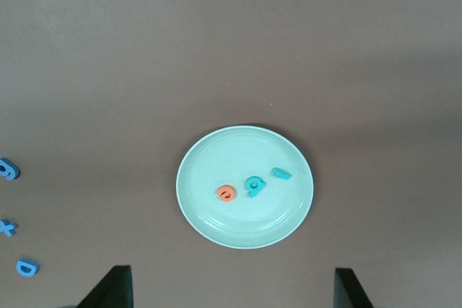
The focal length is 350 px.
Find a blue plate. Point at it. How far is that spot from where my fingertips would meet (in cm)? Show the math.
Where the fingertips would meet: at (236, 276), depth ≈ 16.4 cm
Blue plate: at (238, 153), depth ≈ 50.6 cm
Forward = object depth − fingertip depth = 50.6 − 16.4 = 34.2 cm
Right of the fingertips ≈ -2.0 cm
Down from the fingertips ≈ -5.5 cm
Straight-line distance = √(forward² + right² + down²) = √(34.2² + (-2.0)² + (-5.5)²) = 34.7 cm
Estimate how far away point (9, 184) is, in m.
0.537
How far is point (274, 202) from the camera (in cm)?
53.2
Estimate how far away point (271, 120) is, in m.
0.492
